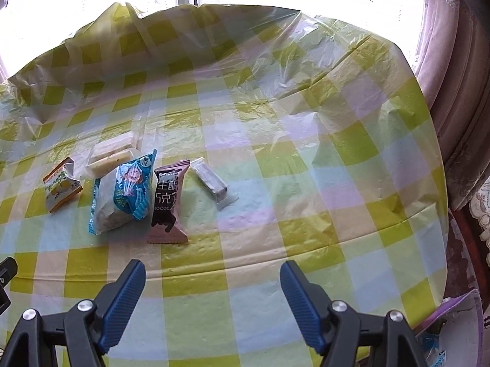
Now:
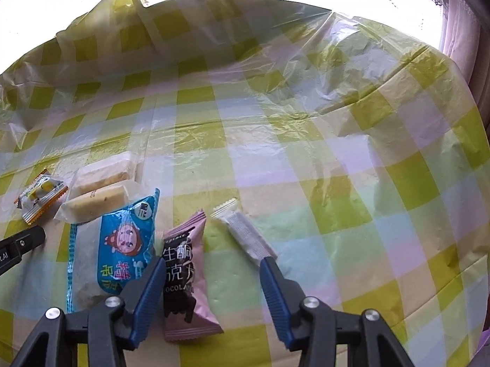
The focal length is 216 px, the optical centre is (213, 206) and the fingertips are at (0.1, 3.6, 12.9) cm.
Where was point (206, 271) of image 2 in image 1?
[181, 200]
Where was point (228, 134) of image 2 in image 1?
[203, 118]
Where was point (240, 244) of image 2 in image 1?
[203, 181]
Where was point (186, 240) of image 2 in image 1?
[175, 177]
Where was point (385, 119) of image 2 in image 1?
[331, 98]
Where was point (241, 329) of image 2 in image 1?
[202, 235]
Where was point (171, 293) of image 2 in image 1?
[160, 211]
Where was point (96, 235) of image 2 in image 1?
[114, 176]
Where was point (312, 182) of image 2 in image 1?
[261, 146]
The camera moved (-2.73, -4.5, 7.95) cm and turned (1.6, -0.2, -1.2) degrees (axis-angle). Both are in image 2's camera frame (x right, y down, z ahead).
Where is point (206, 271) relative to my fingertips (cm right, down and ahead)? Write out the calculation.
Match in image 1: (181, 200)
Lens distortion: small
Corrected for the turn = (181, 200) rotated by (-1.6, 0.2, 1.2) degrees = (182, 205)
Shift in y = 205 - 271 = -66 px
Pixels from centre = 205 - 206 = -1 px
Depth = (focal length × move down - pixels from centre × move ahead) / shift = (216 × (-4.5) - (-1) × 7.95) / (-66) = (-972 - (-7.95)) / (-66) = -964.05 / (-66) = 14.6 cm
Right of the camera ≈ -0.5 cm
Down from the camera ≈ 4.6 cm
From the fingertips = (right, down, depth) - fingertips = (-0.5, 4.6, 14.6) - (0.1, 3.6, 12.9) = (-0.6, 1.0, 1.7) cm
Between the fingers? maybe
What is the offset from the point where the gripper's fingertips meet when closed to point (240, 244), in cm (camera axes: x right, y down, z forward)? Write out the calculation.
Match in image 1: (203, 181)
Lens distortion: small
Corrected for the turn = (203, 181) rotated by (-1.6, 0.2, 1.2) degrees = (204, 187)
Shift in y = 187 - 244 = -57 px
Pixels from centre = 187 - 206 = -19 px
Depth = (focal length × move down - pixels from centre × move ahead) / shift = (216 × (-4.5) - (-19) × 7.95) / (-57) = (-972 - (-151.05)) / (-57) = -820.95 / (-57) = 14.4 cm
Right of the camera = (x - centre x) × depth / focal length = (240 - 213) × 14.4 / 216 = 1.8 cm
Down from the camera = (y - centre y) × depth / focal length = (244 - 206) × 14.4 / 216 = 2.5 cm
From the fingertips = (right, down, depth) - fingertips = (1.8, 2.5, 14.4) - (0.1, 3.6, 12.9) = (1.7, -1.1, 1.5) cm
Between the fingers? no
